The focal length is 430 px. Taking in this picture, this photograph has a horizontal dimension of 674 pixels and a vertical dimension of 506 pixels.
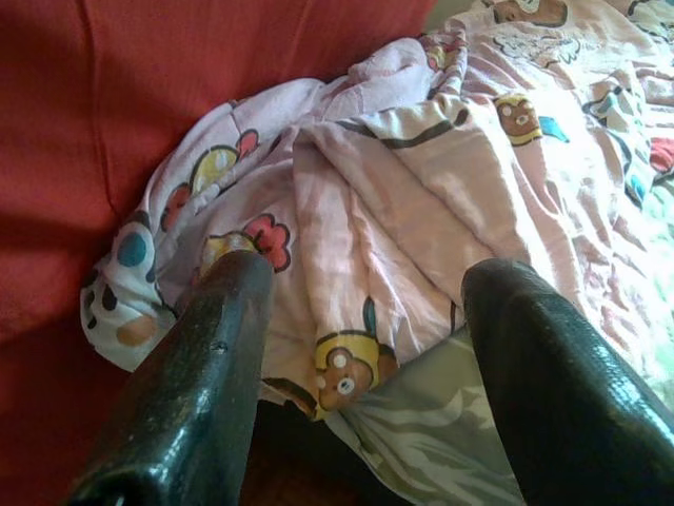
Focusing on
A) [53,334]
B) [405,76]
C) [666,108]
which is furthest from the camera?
[666,108]

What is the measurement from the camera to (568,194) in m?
0.42

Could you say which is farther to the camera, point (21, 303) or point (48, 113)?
point (21, 303)

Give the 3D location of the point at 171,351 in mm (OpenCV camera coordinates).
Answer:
(-25, 15, 63)

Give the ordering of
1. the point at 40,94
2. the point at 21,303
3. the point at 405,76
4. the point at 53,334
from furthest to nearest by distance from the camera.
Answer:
the point at 405,76
the point at 53,334
the point at 21,303
the point at 40,94

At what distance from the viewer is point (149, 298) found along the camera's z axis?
1.165ft

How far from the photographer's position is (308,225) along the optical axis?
14.14 inches

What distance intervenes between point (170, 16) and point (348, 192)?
0.608ft

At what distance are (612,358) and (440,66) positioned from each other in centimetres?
68.6

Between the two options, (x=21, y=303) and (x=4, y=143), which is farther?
(x=21, y=303)

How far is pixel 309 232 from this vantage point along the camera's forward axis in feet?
1.17

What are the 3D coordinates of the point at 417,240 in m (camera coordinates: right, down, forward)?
(0.068, -0.011, 0.364)

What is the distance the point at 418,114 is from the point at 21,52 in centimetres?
28.4

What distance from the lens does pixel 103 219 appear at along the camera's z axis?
1.151 ft

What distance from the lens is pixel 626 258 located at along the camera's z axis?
1.324ft

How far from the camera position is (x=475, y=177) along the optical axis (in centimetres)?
36.0

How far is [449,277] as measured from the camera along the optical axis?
0.35 m

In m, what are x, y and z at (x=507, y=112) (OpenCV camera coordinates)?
(0.187, -0.157, 0.466)

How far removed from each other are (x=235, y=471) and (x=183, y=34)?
315mm

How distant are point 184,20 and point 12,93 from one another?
0.12 metres

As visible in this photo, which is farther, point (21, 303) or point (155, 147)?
point (155, 147)

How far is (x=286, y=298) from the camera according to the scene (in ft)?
1.14

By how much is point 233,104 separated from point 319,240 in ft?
0.66
